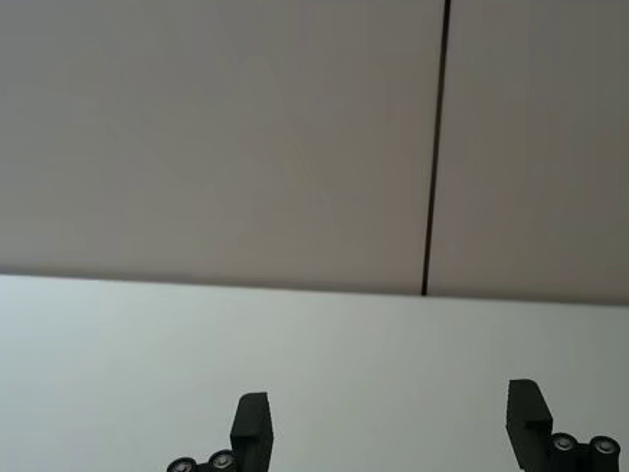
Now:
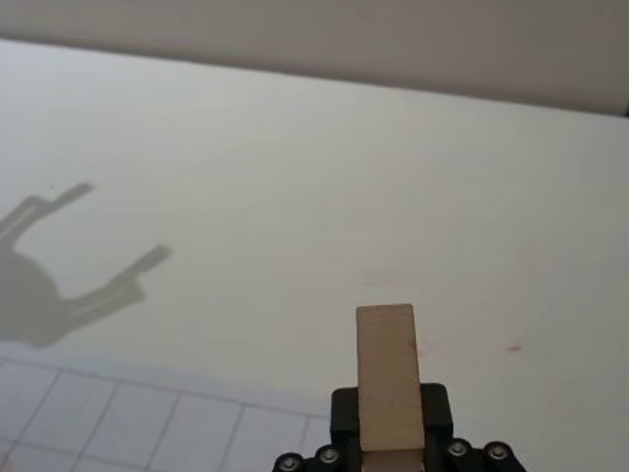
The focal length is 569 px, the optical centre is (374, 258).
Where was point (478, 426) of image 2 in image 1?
out of view
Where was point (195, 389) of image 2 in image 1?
out of view
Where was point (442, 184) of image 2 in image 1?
[246, 380]
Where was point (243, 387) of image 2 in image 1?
out of view
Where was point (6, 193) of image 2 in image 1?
out of view
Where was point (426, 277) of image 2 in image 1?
out of view
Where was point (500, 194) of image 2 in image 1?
[300, 384]
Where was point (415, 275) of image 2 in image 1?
out of view
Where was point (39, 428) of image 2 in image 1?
out of view
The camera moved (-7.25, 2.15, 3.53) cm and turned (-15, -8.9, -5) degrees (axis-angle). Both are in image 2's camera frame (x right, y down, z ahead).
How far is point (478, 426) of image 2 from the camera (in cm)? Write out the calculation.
In image 1: out of view, so can't triangulate
Depth by eye: about 27.4 cm
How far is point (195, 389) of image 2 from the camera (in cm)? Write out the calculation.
In image 1: out of view, so can't triangulate
Depth by eye: about 28.8 cm
